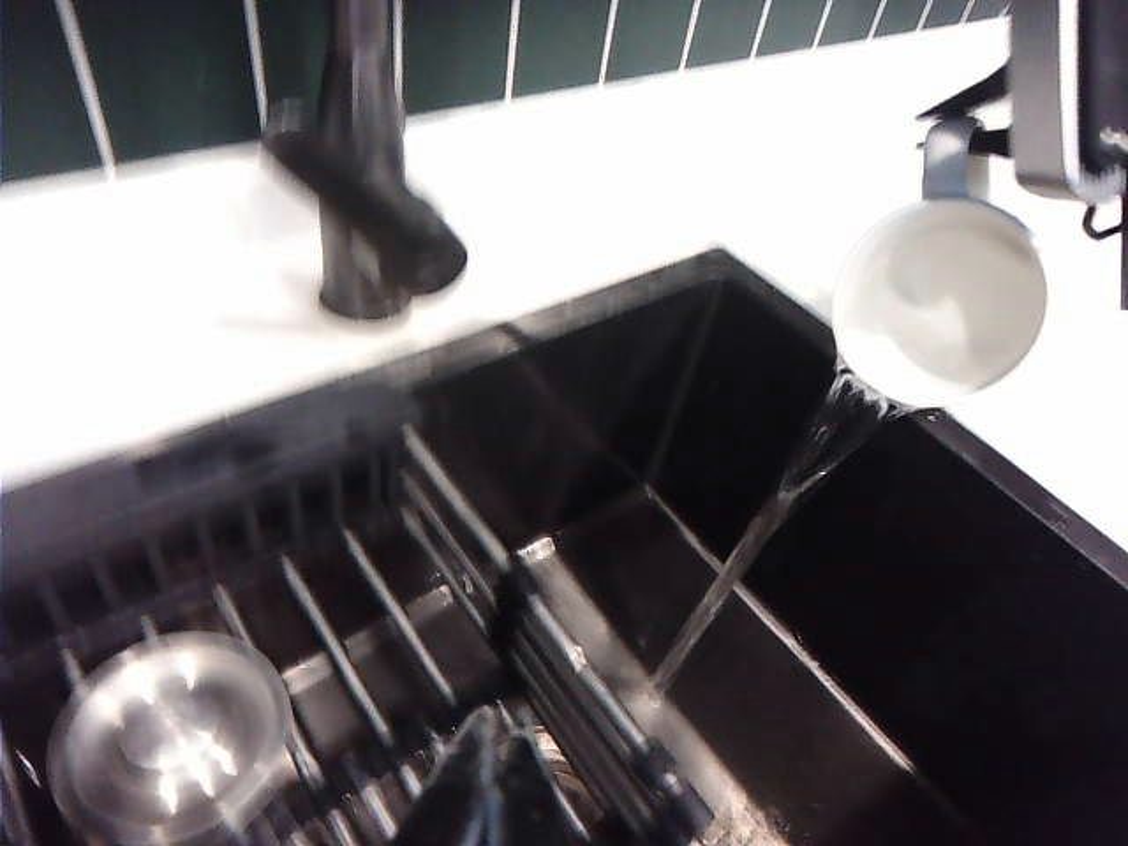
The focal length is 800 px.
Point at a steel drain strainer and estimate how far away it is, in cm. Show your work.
Location: (168, 741)
Edge pixels: (50, 738), (291, 738)
Size in pixels = 291 - 50 = 241 px
True size ≈ 9.0 cm
Depth = focal length * true size / size in pixels = 800 * 9.0 / 241 = 29.9 cm
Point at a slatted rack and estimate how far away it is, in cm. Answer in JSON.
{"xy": [355, 617], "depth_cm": 38.4}
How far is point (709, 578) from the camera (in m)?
0.591
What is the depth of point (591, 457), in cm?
55.5
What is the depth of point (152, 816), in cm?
29.7
